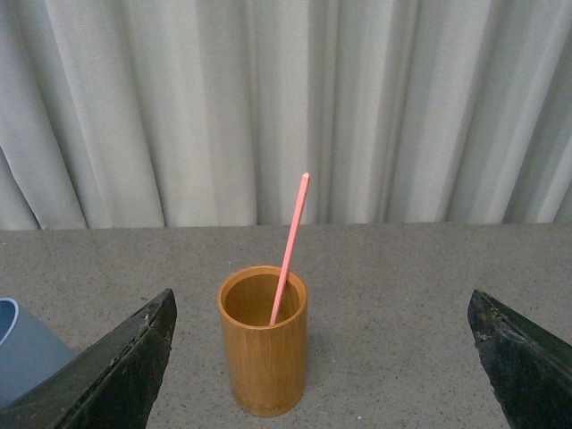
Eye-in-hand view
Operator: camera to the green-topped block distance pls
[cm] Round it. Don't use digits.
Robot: No green-topped block in view
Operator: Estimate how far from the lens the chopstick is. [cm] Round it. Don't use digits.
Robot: Thirty-three centimetres
